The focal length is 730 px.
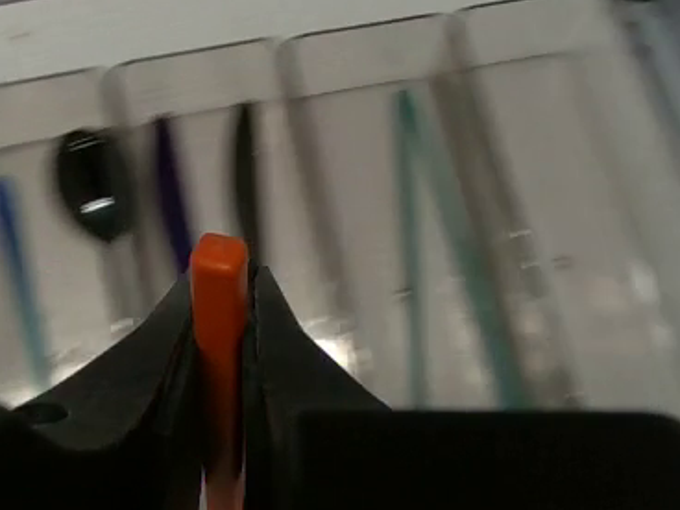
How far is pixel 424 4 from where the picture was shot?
1.305 feet

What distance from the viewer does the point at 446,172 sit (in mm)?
372

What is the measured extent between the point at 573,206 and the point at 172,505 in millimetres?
327

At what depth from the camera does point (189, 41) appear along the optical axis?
1.245 feet

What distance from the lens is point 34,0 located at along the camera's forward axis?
378 millimetres

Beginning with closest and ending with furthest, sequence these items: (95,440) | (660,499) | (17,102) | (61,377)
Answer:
(660,499)
(95,440)
(61,377)
(17,102)

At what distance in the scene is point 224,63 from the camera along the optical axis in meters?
0.326

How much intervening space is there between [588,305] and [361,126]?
140 millimetres

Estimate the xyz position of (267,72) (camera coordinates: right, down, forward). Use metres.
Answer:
(-0.035, -0.088, 0.344)

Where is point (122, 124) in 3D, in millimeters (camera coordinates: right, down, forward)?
(-109, -65, 350)

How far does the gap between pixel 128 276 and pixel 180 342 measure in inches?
10.07

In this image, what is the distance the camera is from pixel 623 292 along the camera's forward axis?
364 mm

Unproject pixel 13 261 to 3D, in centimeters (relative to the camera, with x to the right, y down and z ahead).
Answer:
(-15.9, 0.4, 33.9)

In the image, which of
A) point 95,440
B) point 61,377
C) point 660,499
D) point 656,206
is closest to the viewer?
point 660,499

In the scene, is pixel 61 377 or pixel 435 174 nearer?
pixel 61 377

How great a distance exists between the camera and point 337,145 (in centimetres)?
37.1

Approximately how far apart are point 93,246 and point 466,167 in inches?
7.51

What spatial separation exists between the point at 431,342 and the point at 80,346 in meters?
0.165

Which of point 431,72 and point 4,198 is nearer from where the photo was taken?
point 4,198

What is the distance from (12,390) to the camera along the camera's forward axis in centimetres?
32.5

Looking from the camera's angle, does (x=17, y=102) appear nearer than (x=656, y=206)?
Yes

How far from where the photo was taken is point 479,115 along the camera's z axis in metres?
0.382

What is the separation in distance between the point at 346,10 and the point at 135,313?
0.651 feet
